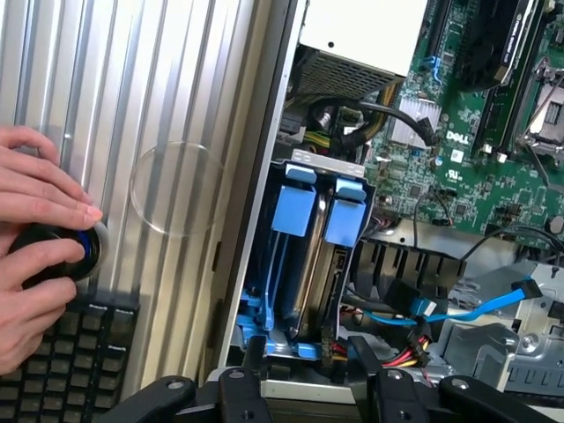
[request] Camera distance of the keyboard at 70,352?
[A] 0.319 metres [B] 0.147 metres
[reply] A
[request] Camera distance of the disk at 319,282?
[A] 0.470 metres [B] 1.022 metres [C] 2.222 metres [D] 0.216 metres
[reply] D
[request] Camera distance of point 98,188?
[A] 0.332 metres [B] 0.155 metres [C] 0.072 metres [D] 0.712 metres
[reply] A
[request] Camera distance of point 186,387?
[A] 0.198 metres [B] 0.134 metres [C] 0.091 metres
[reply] C
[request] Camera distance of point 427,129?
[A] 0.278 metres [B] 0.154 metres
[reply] A
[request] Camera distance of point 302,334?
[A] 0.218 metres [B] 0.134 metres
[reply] A
